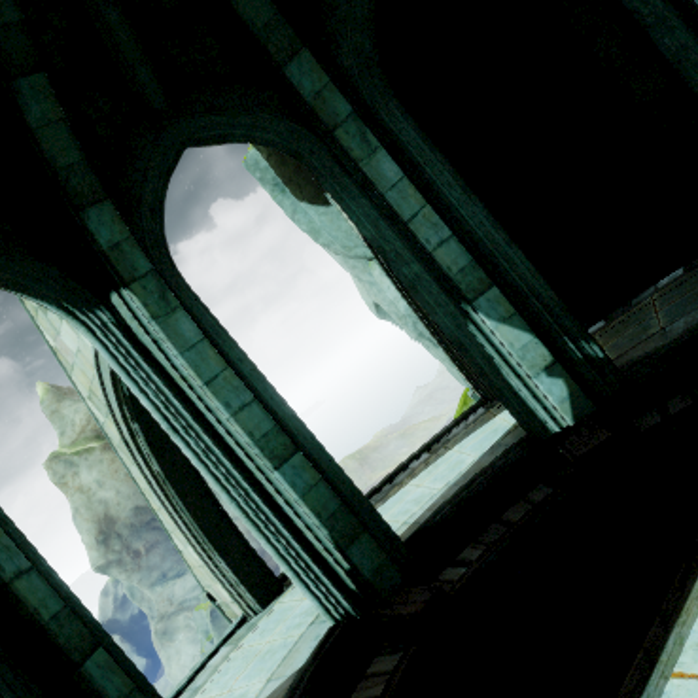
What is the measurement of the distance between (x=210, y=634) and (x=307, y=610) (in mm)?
34332

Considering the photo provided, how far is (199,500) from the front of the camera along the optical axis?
9364 millimetres

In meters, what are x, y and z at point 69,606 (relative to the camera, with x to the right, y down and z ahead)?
(-2.27, 2.08, 4.44)

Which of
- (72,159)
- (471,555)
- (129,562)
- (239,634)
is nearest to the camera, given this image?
(72,159)

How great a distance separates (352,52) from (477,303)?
3289mm

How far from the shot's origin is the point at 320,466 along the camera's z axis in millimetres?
7052

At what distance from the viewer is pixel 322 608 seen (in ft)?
21.8

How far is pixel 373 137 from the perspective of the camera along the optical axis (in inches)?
299

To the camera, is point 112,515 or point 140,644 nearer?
point 112,515

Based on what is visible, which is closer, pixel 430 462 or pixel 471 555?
pixel 471 555

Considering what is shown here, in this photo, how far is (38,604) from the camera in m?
3.93

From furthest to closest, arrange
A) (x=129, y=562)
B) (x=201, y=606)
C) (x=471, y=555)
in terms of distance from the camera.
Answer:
(x=129, y=562), (x=201, y=606), (x=471, y=555)

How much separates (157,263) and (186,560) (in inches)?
232

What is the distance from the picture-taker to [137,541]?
1843 inches

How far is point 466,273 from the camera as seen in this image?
7.67m

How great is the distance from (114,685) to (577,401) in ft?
19.7

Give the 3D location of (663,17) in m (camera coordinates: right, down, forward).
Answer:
(2.93, -3.09, 6.68)

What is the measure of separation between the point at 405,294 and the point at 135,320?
5.25 m

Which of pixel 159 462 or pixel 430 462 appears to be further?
pixel 430 462

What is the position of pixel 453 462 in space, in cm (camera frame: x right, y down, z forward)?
(158, 183, 961)

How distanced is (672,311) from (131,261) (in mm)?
7100

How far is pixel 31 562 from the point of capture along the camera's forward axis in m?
4.44

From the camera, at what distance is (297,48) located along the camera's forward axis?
7.32 m
